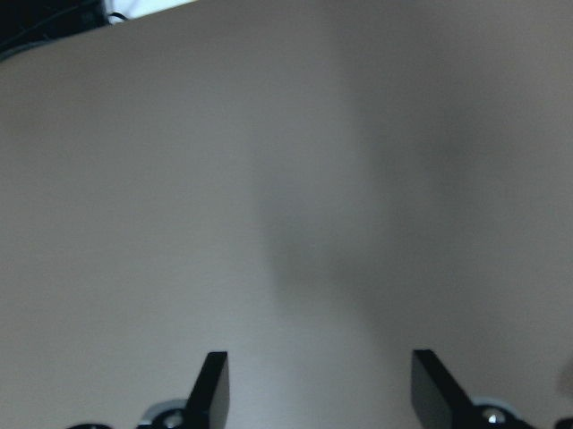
In this picture, how far from the camera is the spot at column 329, row 292? A rough figure will do. Don't use digits.
Twenty-nine centimetres.
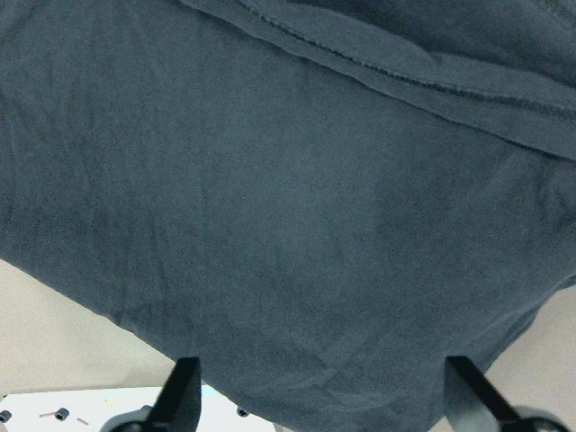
In this picture, how far from the camera is the spot at column 153, row 396? A rough figure will do. Don't use digits.
Twenty-nine centimetres.
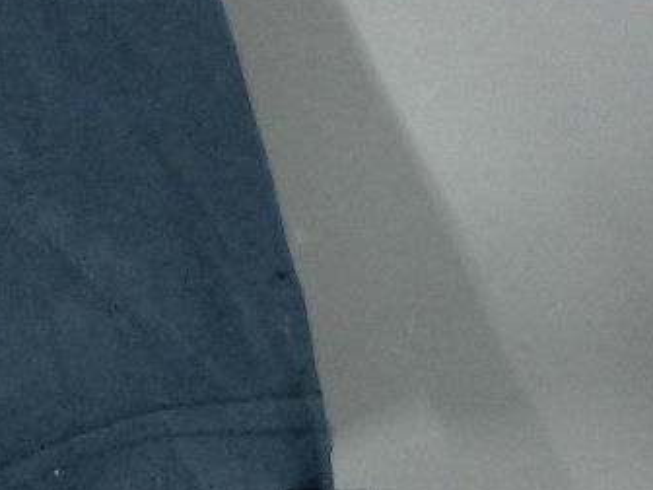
In this picture, how far from the camera is the spot at column 344, row 30? A rough figure will do. Don't use digits.
Twenty centimetres.
